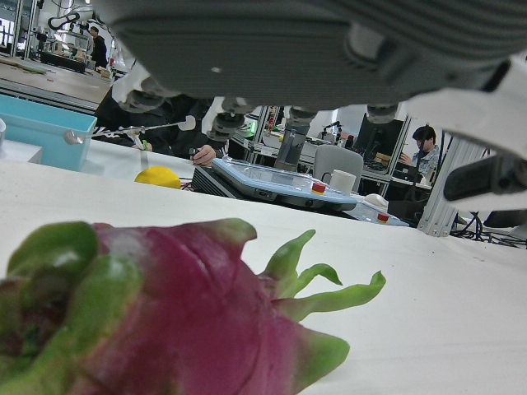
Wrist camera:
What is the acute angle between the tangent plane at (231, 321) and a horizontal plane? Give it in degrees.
approximately 46°
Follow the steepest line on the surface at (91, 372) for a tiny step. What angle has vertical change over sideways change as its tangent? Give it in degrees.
approximately 80°
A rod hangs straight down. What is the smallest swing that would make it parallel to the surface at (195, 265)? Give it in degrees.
approximately 68°
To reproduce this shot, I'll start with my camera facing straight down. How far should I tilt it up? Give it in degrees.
approximately 76°
